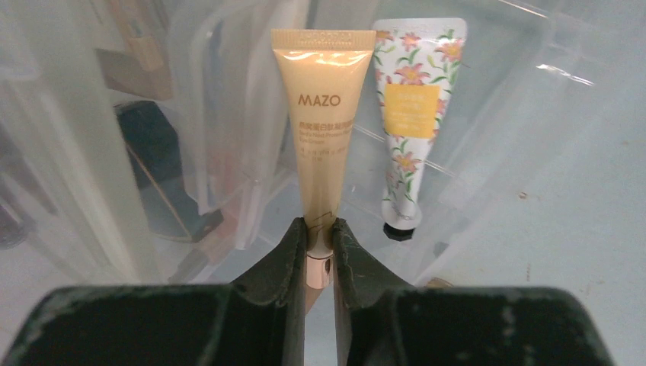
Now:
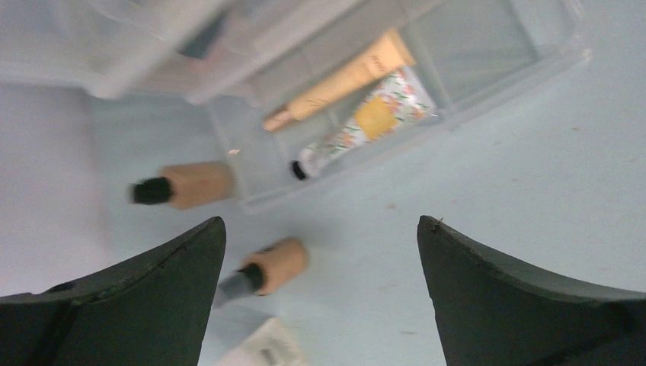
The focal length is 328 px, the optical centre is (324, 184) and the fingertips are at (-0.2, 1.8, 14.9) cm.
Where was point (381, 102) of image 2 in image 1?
[396, 88]
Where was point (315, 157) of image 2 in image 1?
[398, 207]
